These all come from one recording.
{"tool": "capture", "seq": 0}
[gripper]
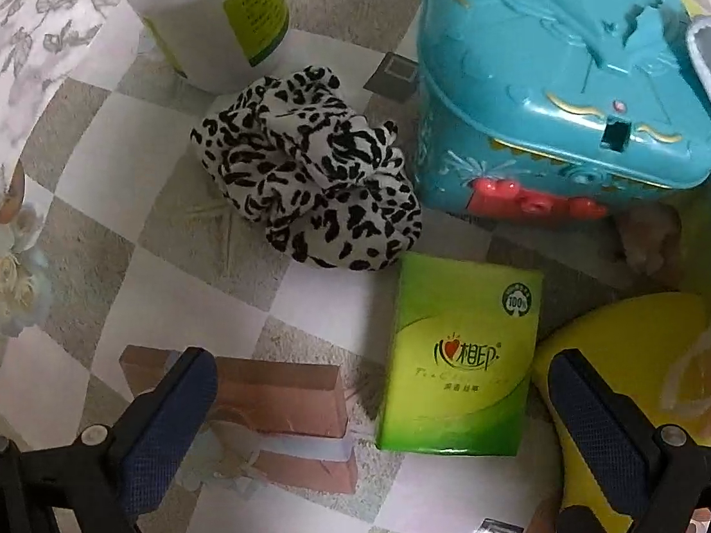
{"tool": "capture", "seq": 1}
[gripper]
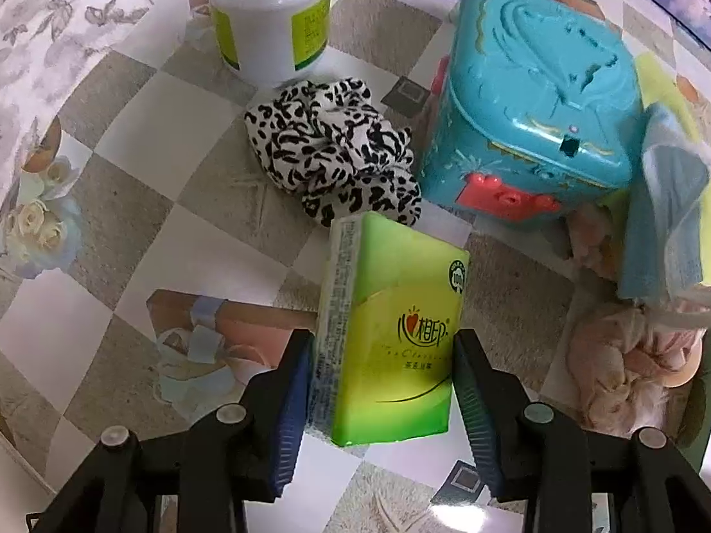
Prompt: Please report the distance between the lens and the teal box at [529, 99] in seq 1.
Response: 0.114 m

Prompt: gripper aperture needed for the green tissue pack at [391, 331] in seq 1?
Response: 0.041 m

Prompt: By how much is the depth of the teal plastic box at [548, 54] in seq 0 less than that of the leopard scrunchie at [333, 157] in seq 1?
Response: 0.088 m

